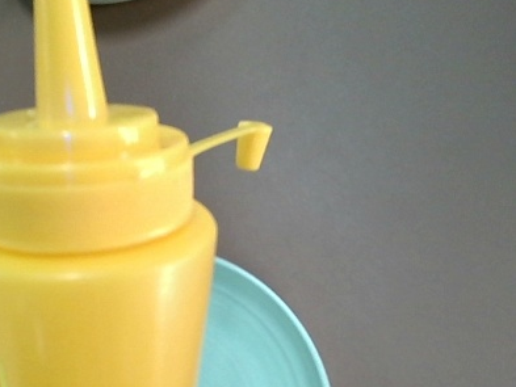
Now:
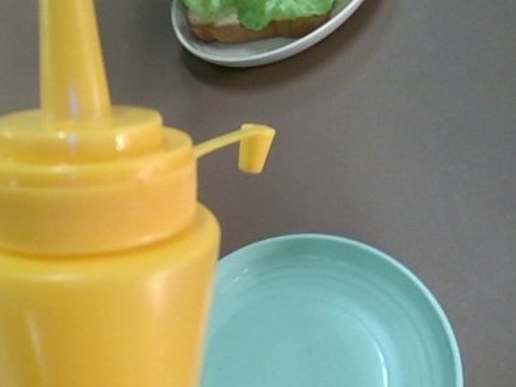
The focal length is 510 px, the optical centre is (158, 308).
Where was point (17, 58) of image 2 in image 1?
out of view
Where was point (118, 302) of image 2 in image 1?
moved
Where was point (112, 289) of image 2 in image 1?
moved
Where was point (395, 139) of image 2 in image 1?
[268, 122]
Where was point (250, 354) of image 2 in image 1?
hidden
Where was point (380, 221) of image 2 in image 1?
[249, 224]
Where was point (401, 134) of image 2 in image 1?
[274, 116]
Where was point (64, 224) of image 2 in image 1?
moved
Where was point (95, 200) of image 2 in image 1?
moved
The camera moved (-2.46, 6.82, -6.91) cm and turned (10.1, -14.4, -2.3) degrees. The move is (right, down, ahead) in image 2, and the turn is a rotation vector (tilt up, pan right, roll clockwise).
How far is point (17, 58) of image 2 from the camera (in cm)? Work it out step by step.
Match in image 1: out of view, so can't triangulate
Depth by eye ≈ 64.3 cm
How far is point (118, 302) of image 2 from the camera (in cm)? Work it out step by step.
Match in image 1: it moved, so can't triangulate
Depth by eye ≈ 6.7 cm
